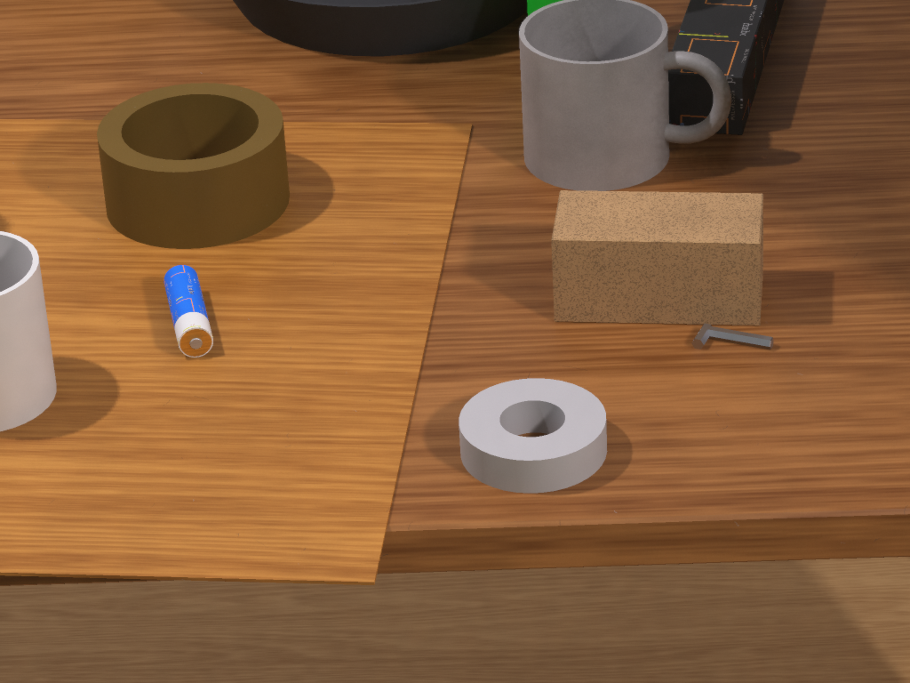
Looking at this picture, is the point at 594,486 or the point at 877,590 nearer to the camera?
the point at 594,486

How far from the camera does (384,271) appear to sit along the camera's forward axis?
66.37 inches

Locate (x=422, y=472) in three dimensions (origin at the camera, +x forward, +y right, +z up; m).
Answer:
(1.528, -0.016, -0.064)

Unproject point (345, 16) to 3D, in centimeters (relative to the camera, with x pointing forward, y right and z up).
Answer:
(187.0, -6.5, 19.3)

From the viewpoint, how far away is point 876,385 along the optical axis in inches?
61.93

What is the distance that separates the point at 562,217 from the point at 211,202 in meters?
0.202

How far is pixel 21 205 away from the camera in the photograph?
1765 mm

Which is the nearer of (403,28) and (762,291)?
(762,291)

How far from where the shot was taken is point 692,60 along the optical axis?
68.14 inches

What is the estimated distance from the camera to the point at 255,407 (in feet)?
5.183

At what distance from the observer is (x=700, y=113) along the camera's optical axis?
1.796 m

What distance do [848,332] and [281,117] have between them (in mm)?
343

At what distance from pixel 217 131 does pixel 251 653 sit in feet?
3.724

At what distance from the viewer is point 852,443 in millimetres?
1531

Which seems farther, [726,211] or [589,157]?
[589,157]

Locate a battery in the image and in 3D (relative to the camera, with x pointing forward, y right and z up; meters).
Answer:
(188,311), at (1.626, -0.138, 0.015)

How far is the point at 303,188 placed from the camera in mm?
1767

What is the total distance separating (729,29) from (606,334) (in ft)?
0.922
